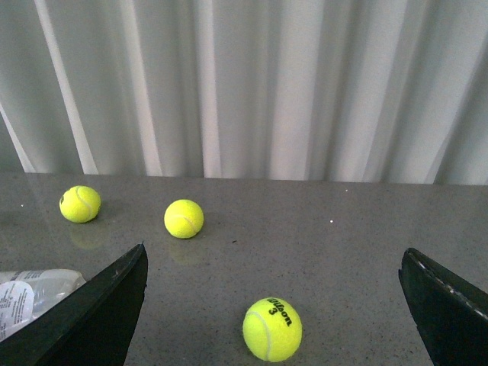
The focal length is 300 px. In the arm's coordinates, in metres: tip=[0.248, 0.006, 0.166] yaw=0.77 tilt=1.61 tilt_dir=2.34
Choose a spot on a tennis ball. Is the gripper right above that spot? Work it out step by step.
Tennis ball: pixel (271, 327)
Where the gripper would land: below the image
Offset right in the image ≈ 0.016 m
Offset up in the image ≈ 0.135 m
Image right, in the arm's axes = (cos(yaw), sin(yaw)) = (cos(0.77), sin(0.77)) = (0.718, 0.696)
Image up, in the arm's axes = (-sin(yaw), cos(yaw)) = (-0.696, 0.718)
Move = offset right * image right + offset up * image up = 0.016 * (0.718, 0.696) + 0.135 * (-0.696, 0.718) = (-0.082, 0.108) m
New position = tip + move = (0.248, 0.006) + (-0.082, 0.108) = (0.166, 0.114) m
Distance to move = sqrt((-0.082)^2 + 0.108^2) = 0.136 m
Lined up (within 0.02 m)? 0.136 >= 0.02, so no
